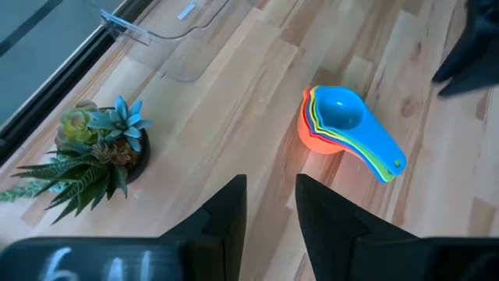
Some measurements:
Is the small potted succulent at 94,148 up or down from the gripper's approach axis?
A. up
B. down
B.
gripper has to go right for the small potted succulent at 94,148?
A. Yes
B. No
B.
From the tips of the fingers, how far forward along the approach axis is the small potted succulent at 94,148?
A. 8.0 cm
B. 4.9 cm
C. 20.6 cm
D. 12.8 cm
D.
